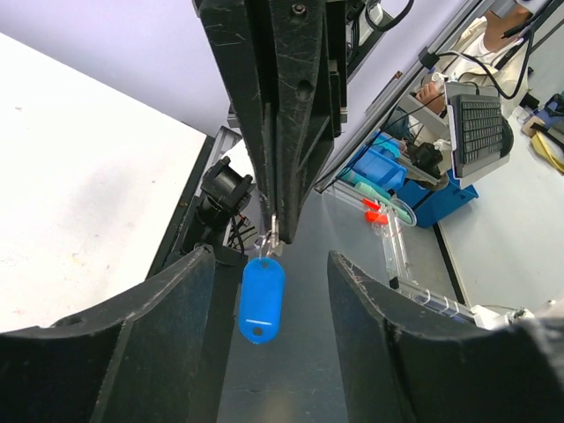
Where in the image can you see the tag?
(262, 300)

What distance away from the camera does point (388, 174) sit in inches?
44.14

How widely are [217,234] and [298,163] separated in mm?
486

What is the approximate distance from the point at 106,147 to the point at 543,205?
2.436 metres

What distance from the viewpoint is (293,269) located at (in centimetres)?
70.7

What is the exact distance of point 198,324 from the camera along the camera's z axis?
124mm

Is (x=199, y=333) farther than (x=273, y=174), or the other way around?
(x=273, y=174)

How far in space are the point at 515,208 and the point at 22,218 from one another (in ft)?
8.533

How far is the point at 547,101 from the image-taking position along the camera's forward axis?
236.4cm

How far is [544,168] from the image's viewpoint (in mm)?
2199

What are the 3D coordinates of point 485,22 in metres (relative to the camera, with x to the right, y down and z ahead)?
(0.376, -0.354, 0.629)

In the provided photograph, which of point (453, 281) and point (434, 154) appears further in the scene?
point (453, 281)

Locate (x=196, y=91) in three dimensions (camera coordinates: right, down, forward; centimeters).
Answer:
(-19.9, -29.3, 81.5)

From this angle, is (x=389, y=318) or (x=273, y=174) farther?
(x=273, y=174)

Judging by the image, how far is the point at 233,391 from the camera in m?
0.498

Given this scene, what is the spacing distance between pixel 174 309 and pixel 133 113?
0.745 metres

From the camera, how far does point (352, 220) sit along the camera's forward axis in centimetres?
92.2

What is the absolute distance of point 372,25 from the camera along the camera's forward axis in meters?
0.468
